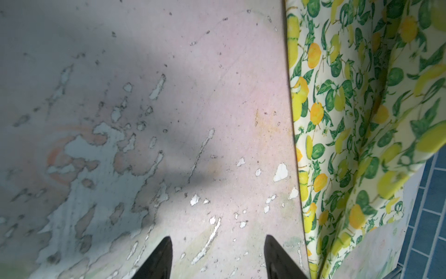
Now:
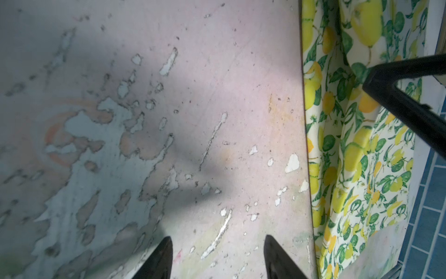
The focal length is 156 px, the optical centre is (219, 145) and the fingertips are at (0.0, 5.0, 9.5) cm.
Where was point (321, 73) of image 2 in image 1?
[307, 87]
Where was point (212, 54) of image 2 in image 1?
[199, 77]
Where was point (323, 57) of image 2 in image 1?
[309, 72]
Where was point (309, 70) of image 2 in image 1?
[295, 84]
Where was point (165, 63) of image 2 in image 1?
[154, 88]
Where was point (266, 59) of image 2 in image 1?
[251, 77]
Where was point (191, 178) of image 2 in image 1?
[180, 190]
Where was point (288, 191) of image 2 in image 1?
[277, 199]
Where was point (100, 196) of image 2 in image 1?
[96, 209]
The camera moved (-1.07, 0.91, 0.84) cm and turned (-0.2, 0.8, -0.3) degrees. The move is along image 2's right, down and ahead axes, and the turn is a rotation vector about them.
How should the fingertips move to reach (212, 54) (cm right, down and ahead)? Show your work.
In image 1: (199, 77)
Lens distortion: small
Without the rotation = (199, 77) rotated by (0.2, -0.8, 0.3) degrees = (197, 76)
Parallax in y = 76 - 54 = 22 px
Pixels from centre = 76 - 145 = -69 px
Depth = (focal length * move down - pixels from centre * move ahead) / parallax = (156 * 0.91 - (-69) * 0.84) / 22 = (141.96 - (-57.96)) / 22 = 199.92 / 22 = 9.1 cm
Right of the camera ~ -0.4 cm
Down from the camera ~ -5.0 cm
From the fingertips = (right, down, depth) - fingertips = (-0.4, -5.0, 9.1) - (0.0, 5.0, 9.5) = (-0.4, -10.0, -0.4) cm
Is that point where the fingertips would close? no
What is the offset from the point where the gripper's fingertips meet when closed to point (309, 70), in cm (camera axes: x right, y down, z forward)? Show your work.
In image 1: (295, 84)
Lens distortion: small
Without the rotation = (295, 84) rotated by (0.2, -0.8, 0.3) degrees = (293, 84)
Parallax in x = 293 - 309 = -16 px
Pixels from centre = 293 - 219 = 74 px
Depth = (focal length * move right - pixels from centre * move ahead) / parallax = (156 * (-1.07) - 74 * 0.84) / (-16) = (-166.92 - 62.16) / (-16) = -229.08 / (-16) = 14.3 cm
Right of the camera ~ 8.3 cm
Down from the camera ~ -6.5 cm
From the fingertips = (right, down, depth) - fingertips = (8.3, -6.5, 14.3) - (0.0, 5.0, 9.5) = (8.3, -11.5, 4.8) cm
Is that point where the fingertips would close? no
